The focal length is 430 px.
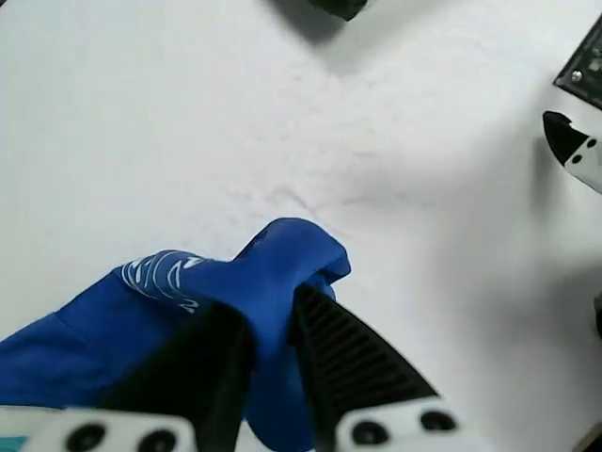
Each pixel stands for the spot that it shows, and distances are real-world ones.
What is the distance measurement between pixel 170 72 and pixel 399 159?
178 mm

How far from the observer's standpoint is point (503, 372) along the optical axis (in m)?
0.284

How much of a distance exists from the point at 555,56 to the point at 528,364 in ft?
0.669

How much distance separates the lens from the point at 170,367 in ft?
0.303

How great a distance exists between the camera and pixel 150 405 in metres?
0.081

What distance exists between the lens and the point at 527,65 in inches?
11.22

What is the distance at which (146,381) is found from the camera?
88mm

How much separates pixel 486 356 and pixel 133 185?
275 millimetres

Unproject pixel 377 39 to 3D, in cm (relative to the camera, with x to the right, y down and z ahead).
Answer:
(6.0, -12.6, 29.8)

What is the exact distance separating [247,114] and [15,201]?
197 millimetres

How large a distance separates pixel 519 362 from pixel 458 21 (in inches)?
9.09

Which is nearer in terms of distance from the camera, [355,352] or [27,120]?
[355,352]

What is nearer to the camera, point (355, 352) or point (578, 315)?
point (355, 352)

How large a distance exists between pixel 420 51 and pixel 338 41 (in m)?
0.057

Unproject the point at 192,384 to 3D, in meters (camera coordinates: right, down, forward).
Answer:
(-0.020, 0.033, 0.087)

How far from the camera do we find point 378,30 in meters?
0.298

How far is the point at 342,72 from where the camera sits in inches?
11.82

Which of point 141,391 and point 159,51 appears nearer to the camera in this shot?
point 141,391

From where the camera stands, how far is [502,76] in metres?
0.287

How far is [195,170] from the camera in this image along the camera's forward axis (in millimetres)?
312

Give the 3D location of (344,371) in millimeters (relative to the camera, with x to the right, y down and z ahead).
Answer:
(12, 32, 92)
